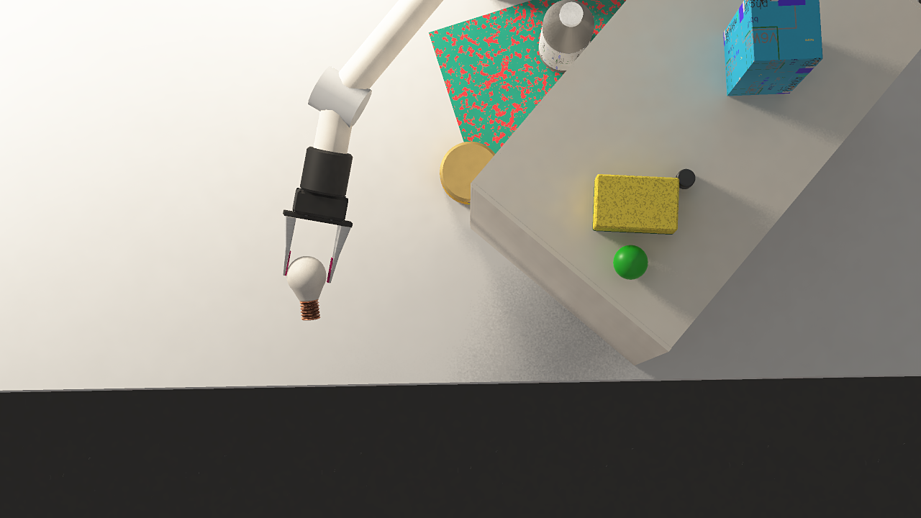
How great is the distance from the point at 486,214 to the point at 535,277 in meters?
0.25

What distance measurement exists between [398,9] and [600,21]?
14.60 inches

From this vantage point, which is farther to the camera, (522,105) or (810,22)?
(522,105)

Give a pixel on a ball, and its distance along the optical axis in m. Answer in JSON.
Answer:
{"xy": [630, 262], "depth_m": 2.069}

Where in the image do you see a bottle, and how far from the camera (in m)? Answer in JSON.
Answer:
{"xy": [565, 34], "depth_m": 2.389}

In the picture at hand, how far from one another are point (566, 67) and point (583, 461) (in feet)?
3.39

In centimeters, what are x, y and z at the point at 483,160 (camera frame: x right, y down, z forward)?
(3.2, -13.6, 252.1)

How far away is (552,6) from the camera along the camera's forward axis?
2.42 meters

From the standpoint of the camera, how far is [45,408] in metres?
3.36

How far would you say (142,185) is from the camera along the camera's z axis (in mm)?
2556

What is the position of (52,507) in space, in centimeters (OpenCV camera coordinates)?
(-74.6, 45.5, 334.0)

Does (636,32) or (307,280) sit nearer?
(636,32)

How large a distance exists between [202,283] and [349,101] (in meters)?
0.38

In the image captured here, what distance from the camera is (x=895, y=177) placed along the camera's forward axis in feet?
8.38

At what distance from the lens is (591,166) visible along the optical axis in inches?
83.44

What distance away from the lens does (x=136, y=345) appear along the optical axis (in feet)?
8.32

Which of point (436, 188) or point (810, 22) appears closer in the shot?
point (810, 22)

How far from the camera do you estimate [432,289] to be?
8.336 feet

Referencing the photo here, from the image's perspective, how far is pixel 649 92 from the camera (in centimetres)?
212.8
